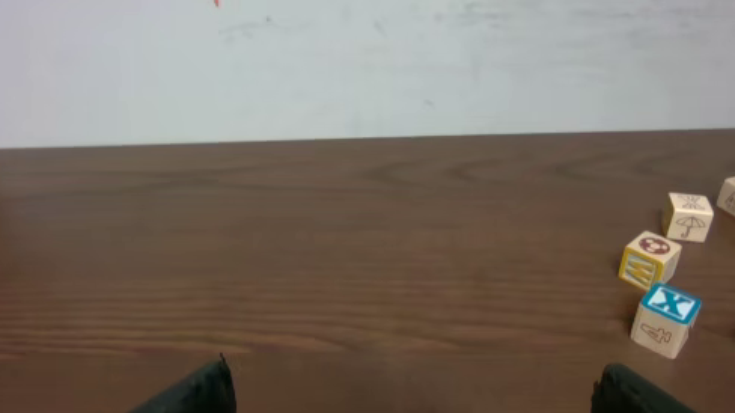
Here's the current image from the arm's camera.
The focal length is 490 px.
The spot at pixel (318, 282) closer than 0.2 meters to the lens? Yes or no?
no
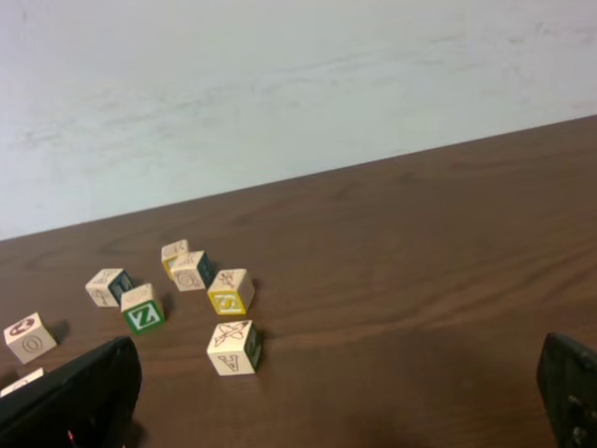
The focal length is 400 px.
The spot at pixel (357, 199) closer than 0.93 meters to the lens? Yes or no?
yes
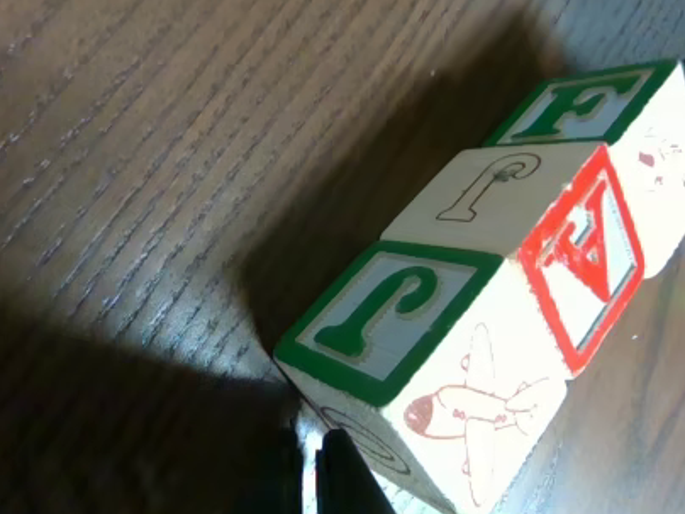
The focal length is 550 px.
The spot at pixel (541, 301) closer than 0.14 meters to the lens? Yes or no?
yes
